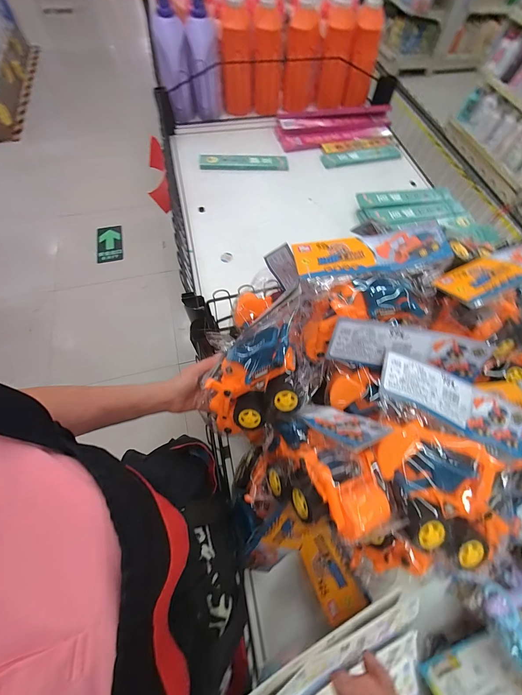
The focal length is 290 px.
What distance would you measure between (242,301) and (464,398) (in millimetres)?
406

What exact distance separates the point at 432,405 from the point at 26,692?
42.7 cm

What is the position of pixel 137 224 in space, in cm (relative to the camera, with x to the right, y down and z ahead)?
(-72.4, -74.2, 170.2)

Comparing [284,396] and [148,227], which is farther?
[148,227]

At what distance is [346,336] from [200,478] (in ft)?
1.007

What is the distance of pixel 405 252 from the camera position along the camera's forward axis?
0.432 m

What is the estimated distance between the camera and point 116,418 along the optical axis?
461mm

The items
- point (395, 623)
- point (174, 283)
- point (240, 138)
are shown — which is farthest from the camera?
point (174, 283)

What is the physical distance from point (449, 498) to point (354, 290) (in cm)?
30.0

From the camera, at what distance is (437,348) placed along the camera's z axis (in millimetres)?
412

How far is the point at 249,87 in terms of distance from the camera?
1062mm

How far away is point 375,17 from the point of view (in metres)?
0.979

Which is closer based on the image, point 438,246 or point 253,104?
point 438,246

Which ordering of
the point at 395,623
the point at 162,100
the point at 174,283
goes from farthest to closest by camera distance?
the point at 174,283
the point at 162,100
the point at 395,623

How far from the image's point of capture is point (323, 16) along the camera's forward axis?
996 millimetres

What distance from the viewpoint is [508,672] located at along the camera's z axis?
0.424m

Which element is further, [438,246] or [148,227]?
[148,227]

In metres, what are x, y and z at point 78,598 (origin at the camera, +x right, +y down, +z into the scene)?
(-0.103, 0.142, 0.179)

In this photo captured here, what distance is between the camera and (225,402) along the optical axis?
451mm

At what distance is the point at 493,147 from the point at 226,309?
248.9 cm

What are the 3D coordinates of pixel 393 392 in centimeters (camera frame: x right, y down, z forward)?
(18.2, 5.9, 38.2)

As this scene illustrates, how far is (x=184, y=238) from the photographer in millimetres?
887

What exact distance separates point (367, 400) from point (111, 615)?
0.377 meters
